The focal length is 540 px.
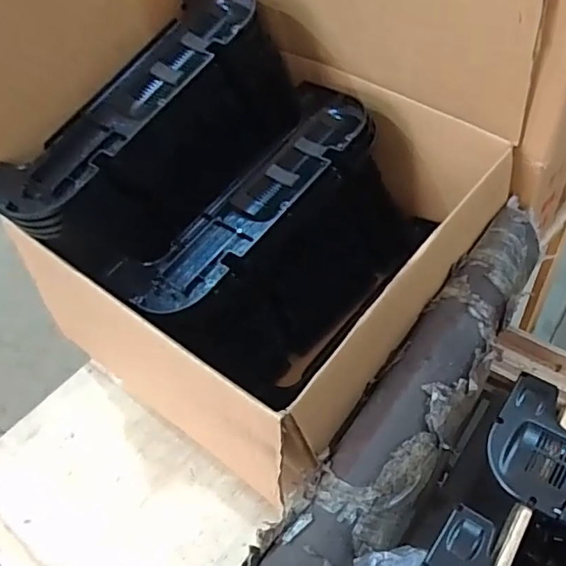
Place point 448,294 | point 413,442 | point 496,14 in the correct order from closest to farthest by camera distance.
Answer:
point 413,442
point 496,14
point 448,294

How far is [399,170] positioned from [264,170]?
0.891 feet

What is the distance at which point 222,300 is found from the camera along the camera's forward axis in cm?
83.8

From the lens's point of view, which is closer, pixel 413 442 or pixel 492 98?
pixel 413 442

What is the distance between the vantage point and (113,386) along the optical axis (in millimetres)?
1017

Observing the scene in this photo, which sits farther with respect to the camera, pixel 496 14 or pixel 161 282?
pixel 161 282

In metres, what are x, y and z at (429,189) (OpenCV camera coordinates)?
(0.271, -0.162, 0.984)

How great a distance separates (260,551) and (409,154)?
2.338ft

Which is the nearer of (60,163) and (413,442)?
(413,442)

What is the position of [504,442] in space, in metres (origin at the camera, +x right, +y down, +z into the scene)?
(0.275, 0.198, 0.614)

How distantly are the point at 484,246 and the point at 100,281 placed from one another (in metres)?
0.574

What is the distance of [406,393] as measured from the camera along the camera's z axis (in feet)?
2.218

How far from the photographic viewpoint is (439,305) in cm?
76.1

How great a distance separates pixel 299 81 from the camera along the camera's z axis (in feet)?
3.386

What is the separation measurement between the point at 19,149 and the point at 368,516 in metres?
0.711

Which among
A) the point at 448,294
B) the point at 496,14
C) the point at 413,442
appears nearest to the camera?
the point at 413,442

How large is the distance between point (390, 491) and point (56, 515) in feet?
1.919

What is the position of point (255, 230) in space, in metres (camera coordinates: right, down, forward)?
(-0.031, -0.067, 0.821)

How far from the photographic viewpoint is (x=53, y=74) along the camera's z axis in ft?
2.917

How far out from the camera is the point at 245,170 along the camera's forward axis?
3.009 feet

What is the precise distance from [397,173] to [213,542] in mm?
719

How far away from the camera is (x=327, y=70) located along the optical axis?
98.7 centimetres

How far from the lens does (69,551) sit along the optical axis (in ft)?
2.826
